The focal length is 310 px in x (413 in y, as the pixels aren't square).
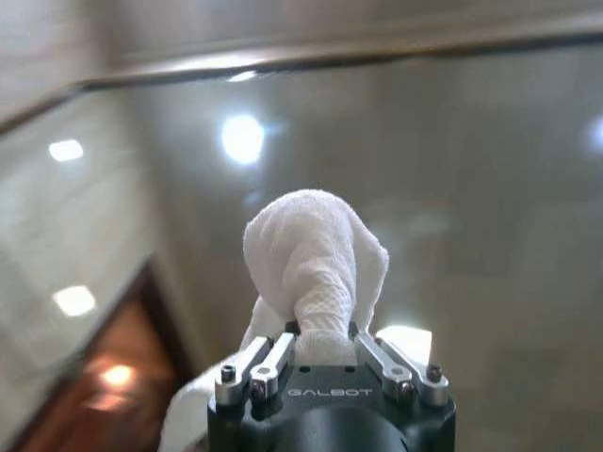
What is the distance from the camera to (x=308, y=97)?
1.134 m

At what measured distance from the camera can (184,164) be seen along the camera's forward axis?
1404 millimetres

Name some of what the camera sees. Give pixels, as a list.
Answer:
- glass (470,189)
- towel (317,256)

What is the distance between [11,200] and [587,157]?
72.69 inches

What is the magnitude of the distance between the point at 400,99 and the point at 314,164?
378 mm

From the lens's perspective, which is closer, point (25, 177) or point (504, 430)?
point (25, 177)

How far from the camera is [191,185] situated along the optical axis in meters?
1.444

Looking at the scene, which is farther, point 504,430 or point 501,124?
point 504,430

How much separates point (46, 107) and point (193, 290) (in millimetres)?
976

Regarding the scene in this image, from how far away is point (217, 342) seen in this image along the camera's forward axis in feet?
6.401

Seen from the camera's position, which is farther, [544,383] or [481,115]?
[544,383]

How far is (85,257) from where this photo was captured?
45.25 inches

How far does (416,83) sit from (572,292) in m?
0.928

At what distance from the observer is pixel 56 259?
1.049 meters

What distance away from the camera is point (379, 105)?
3.572 feet

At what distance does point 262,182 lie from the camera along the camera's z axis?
4.406 feet

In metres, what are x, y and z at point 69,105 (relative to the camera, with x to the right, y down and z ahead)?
(-0.852, -0.328, 1.099)

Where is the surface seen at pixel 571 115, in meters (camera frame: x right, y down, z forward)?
(0.857, -0.266, 0.967)
